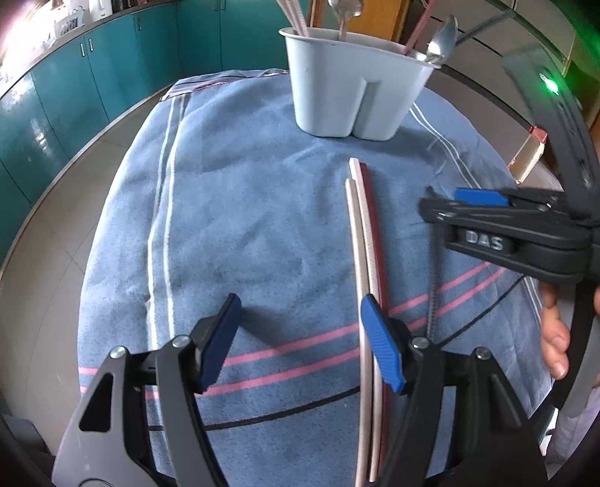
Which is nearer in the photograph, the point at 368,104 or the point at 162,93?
the point at 368,104

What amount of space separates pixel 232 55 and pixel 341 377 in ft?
5.627

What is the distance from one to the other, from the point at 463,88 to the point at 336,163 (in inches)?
41.02

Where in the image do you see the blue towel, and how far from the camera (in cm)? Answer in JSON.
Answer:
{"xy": [244, 224], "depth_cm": 15.1}

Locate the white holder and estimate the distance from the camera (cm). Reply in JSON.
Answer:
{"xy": [348, 93], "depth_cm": 16.4}

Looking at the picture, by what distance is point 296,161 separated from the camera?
18.9 centimetres

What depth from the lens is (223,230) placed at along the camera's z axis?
14.7 cm

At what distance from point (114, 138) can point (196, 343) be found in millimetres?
1521

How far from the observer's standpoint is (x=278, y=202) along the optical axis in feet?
0.537

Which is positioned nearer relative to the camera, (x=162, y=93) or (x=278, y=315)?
(x=278, y=315)

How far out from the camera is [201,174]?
17.2 cm

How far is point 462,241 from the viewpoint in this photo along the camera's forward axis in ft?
0.327

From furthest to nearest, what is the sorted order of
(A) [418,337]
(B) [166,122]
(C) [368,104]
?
(B) [166,122] > (C) [368,104] > (A) [418,337]

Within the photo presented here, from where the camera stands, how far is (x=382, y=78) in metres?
0.146

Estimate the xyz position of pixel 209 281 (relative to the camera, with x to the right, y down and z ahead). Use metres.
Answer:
(-0.054, 0.026, 0.127)

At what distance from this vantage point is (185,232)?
5.60 inches

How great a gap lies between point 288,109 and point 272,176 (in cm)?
10.7

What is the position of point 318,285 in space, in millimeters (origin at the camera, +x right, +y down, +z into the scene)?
(11, 28, 134)

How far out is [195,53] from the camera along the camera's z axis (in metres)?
1.152
